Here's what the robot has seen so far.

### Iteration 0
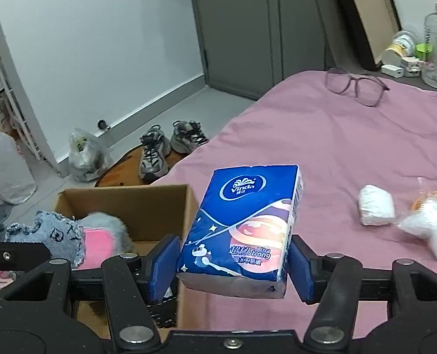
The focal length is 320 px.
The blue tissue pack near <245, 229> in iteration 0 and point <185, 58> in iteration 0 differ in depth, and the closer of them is the blue tissue pack near <245, 229> in iteration 0.
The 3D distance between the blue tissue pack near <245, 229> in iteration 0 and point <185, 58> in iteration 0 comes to 162.1 centimetres.

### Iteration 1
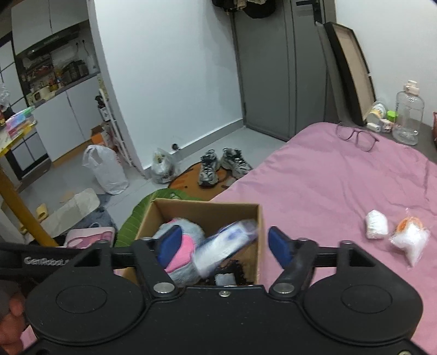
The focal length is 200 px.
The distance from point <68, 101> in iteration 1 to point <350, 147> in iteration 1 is 239.4 centimetres.
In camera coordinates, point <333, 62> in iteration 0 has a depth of 72.6 centimetres.
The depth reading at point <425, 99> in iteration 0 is 51.9 centimetres.
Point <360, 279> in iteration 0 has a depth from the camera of 8.0 centimetres.
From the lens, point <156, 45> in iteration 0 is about 144.8 centimetres away.
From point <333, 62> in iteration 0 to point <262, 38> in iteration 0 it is 71.9 centimetres.
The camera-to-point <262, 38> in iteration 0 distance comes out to 135.5 centimetres.
